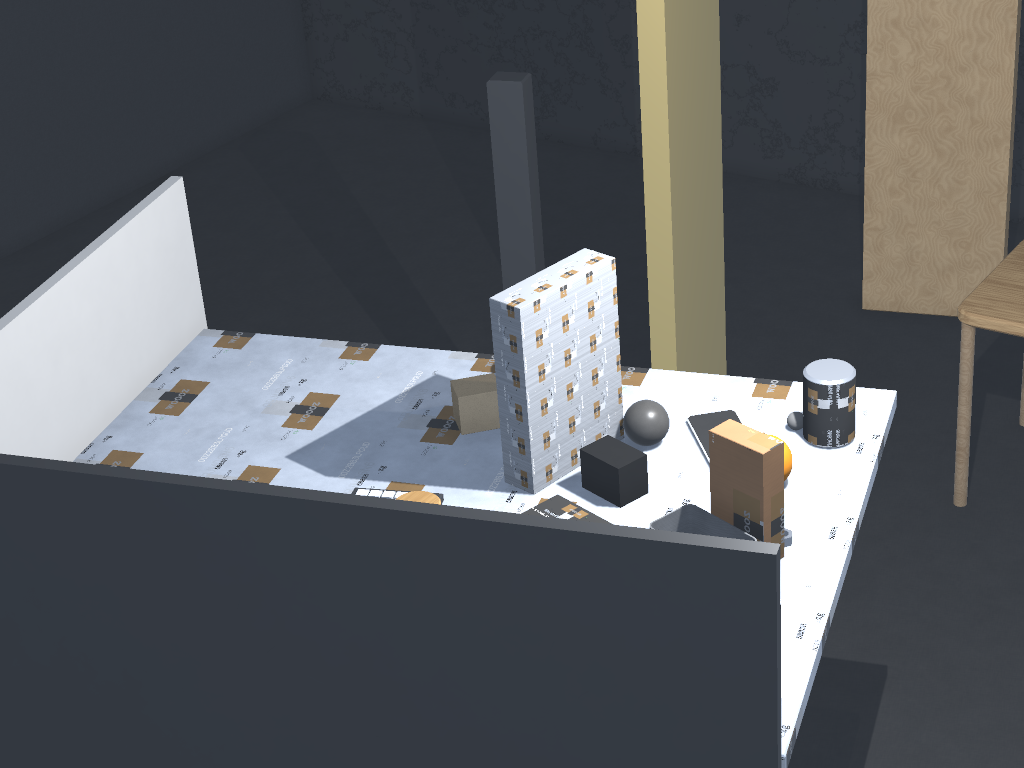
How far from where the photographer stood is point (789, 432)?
2.769m

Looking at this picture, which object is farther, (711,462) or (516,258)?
(516,258)

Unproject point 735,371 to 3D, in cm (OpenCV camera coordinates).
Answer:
(54.3, -3.0, 464.8)

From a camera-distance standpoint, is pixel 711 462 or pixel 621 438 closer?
pixel 711 462

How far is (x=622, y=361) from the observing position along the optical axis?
4735mm

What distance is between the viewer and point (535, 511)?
8.192 feet

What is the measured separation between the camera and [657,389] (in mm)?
2910

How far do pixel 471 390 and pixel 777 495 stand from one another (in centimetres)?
56.7

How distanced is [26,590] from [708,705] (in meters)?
0.825

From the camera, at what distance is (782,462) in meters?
2.419

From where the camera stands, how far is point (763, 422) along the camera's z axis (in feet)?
9.185

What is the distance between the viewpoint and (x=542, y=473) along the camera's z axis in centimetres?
266.8

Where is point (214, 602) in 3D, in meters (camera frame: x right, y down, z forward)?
(-0.339, 0.249, 2.182)

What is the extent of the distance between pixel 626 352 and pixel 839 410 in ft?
6.884

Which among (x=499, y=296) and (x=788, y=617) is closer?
(x=788, y=617)

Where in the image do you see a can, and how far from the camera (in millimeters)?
[829,403], 2682 millimeters

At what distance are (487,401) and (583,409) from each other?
181mm

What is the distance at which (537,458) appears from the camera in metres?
2.650
